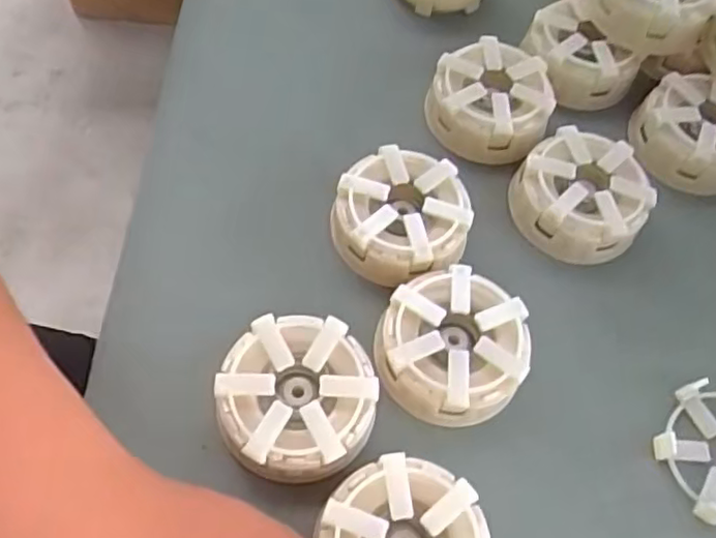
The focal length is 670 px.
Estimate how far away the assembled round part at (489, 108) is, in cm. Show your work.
Edges: (424, 100), (556, 100)
Actual size: about 6.5 cm
Apparent size = 556 - 424 = 132 px
Distance = focal length * actual size / apparent size = 670 * 6.5 / 132 = 33.0 cm
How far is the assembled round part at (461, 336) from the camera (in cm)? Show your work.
Edges: (452, 264), (452, 427)
Actual size: about 6.8 cm
Apparent size = 427 - 264 = 163 px
Distance = focal length * actual size / apparent size = 670 * 6.8 / 163 = 28.0 cm
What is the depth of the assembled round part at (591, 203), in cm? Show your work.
Edges: (625, 141), (548, 255)
Actual size: about 6.4 cm
Apparent size = sqrt((625 - 548)^2 + (255 - 141)^2) = 138 px
Distance = focal length * actual size / apparent size = 670 * 6.4 / 138 = 31.1 cm
